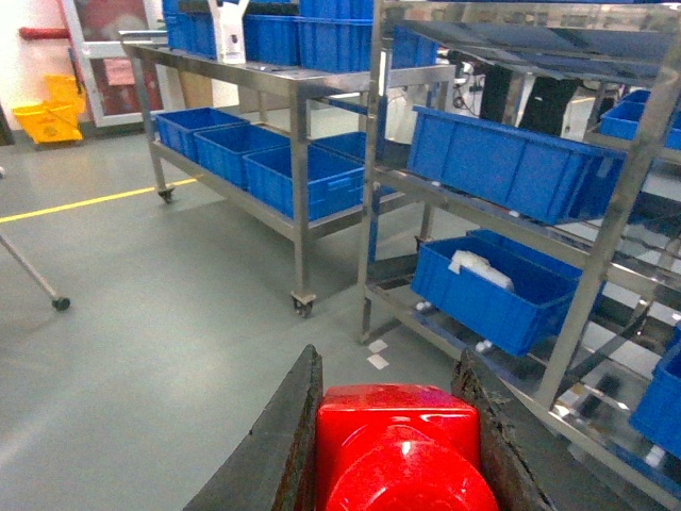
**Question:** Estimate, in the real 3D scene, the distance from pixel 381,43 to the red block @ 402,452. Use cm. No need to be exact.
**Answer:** 116 cm.

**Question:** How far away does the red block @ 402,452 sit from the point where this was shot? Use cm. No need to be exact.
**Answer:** 7 cm.

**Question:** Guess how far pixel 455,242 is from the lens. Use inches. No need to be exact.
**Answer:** 59 in.

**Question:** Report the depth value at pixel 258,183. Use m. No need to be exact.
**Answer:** 1.71 m.

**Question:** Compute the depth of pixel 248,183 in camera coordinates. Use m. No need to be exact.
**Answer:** 1.79 m.

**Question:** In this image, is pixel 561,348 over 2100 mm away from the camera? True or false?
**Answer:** False.

